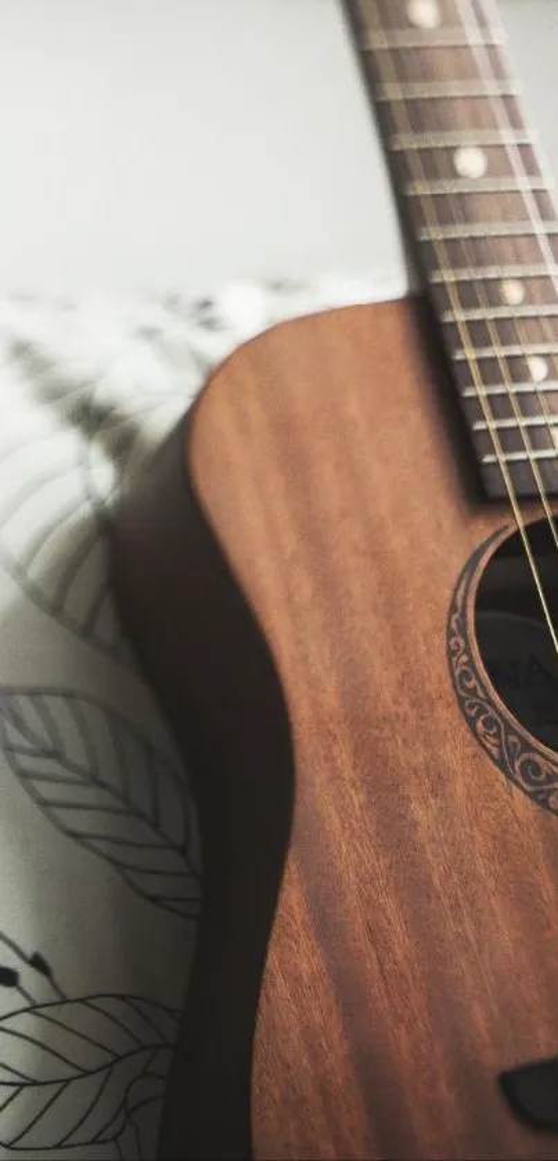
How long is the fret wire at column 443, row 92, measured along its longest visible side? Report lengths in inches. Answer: Around 2.0 in long.
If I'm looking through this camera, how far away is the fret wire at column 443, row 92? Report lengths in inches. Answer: Depth: 20.6 in.
